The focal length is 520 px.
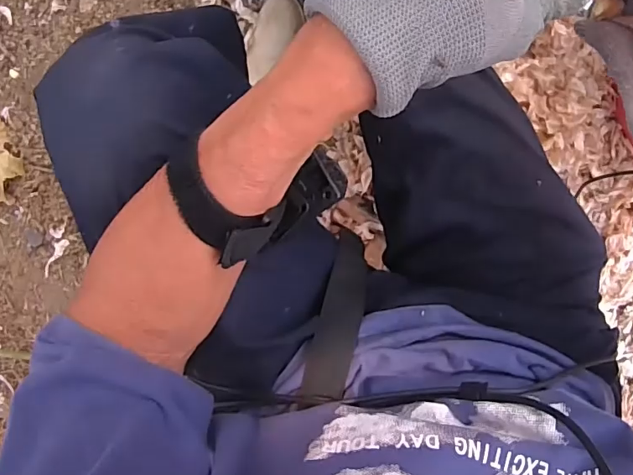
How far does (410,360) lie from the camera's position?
37.4 cm

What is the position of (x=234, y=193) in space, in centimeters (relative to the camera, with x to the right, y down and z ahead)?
(-3.7, -1.9, 23.2)

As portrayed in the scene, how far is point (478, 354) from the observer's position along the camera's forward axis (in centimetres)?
36.8

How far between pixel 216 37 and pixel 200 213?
12.16 inches

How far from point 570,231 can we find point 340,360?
21.8 cm

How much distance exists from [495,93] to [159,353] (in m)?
0.306

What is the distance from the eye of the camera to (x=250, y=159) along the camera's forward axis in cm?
22.2

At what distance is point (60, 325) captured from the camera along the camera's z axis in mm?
270

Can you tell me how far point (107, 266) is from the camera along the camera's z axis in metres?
0.259

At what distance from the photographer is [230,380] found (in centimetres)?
38.3

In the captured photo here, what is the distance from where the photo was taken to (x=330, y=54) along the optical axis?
0.663ft

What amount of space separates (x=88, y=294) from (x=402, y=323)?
23.2 cm

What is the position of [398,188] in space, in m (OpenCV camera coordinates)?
(0.065, -0.039, 0.407)

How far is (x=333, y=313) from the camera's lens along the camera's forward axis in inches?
15.67

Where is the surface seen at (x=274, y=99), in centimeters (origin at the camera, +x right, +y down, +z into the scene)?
(-1.9, -5.8, 21.4)

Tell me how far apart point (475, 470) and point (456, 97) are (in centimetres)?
26.1

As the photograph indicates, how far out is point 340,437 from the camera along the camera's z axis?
0.265m
